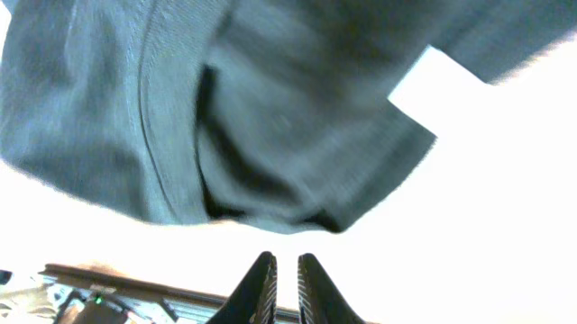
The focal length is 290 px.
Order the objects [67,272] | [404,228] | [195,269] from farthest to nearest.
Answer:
[67,272], [195,269], [404,228]

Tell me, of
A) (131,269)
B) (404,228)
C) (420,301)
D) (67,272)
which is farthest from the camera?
(67,272)

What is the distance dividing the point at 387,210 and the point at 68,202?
0.354 metres

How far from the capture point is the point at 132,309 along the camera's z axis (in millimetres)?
439

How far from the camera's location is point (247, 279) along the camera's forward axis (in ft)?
0.237

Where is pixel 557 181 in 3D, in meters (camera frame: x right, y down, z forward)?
(0.162, 0.012, 0.173)

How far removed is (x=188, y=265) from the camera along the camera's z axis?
0.364 metres

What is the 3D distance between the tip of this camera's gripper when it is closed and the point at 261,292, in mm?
29

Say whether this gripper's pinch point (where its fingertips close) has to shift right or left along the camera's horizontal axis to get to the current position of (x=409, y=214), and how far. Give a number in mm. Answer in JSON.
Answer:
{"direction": "right", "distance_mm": 93}

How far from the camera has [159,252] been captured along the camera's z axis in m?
0.364

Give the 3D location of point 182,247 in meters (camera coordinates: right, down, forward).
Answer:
(-0.120, 0.100, 0.338)

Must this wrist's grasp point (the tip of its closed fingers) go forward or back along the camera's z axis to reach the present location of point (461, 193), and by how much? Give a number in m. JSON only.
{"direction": "forward", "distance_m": 0.101}

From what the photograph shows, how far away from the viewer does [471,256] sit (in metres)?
0.231

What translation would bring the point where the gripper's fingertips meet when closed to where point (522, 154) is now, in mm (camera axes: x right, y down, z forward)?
(138, -39, 73)

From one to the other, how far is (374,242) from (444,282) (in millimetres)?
77

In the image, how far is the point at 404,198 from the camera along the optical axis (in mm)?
211

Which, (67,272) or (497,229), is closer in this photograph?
(497,229)

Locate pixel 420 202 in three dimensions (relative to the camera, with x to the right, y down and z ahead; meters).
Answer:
(0.097, 0.030, 0.209)

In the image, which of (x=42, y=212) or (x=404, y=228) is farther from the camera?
(x=42, y=212)

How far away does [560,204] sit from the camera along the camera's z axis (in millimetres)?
183

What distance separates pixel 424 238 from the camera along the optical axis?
23.1 centimetres

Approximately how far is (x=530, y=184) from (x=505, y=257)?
76 millimetres

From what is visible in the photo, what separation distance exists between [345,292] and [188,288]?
22.6 centimetres

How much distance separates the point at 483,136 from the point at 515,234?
9.2 centimetres

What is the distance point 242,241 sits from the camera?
11.76 inches

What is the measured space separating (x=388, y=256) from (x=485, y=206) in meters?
0.091
